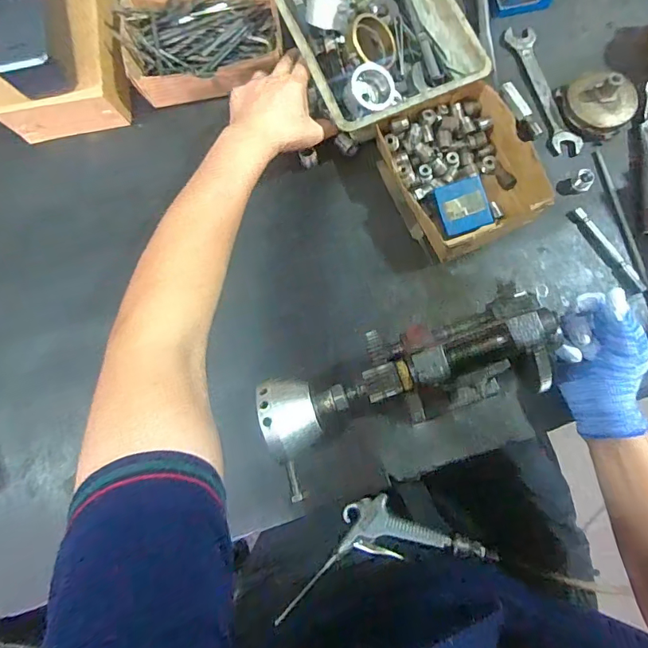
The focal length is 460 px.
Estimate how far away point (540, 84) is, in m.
0.534
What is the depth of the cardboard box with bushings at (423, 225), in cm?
49.0
